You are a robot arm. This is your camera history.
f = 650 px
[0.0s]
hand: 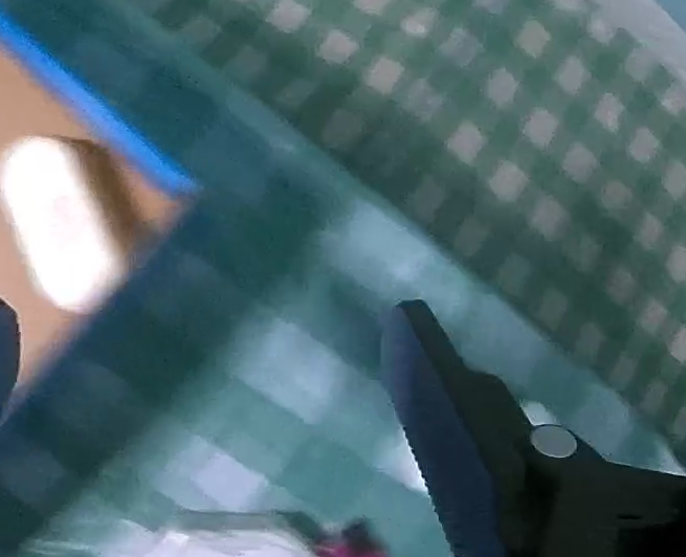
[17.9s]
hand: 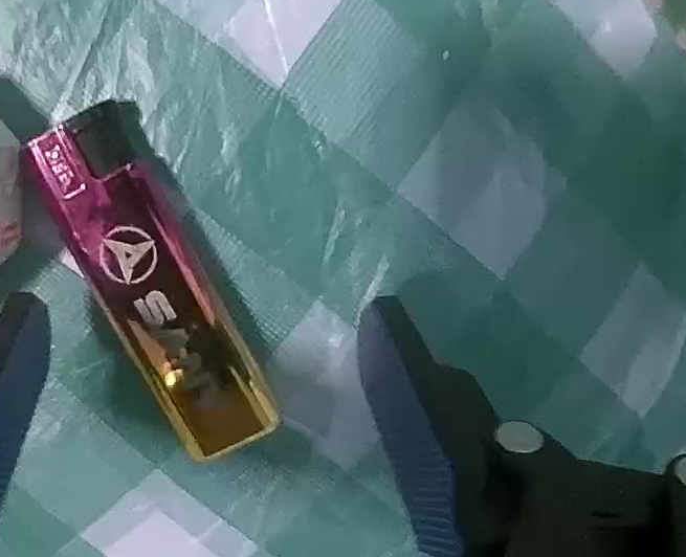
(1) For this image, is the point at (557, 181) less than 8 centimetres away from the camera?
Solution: Nope.
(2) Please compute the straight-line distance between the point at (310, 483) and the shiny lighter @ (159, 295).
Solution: 6.2 centimetres.
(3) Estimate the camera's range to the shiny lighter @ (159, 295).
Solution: 12.5 centimetres.
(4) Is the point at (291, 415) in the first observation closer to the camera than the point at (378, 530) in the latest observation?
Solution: Nope.
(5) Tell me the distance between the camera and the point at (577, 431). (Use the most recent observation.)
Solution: 16.6 centimetres.
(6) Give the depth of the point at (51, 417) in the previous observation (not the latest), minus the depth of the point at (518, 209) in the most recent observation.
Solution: 9.6 centimetres.
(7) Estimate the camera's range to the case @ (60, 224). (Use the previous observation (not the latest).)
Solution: 21.3 centimetres.
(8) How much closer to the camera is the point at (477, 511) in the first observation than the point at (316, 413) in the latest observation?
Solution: 6.6 centimetres.
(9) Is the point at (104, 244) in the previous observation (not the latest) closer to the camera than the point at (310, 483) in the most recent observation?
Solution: Nope.
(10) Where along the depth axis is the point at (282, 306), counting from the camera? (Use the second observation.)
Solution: 14.1 centimetres.
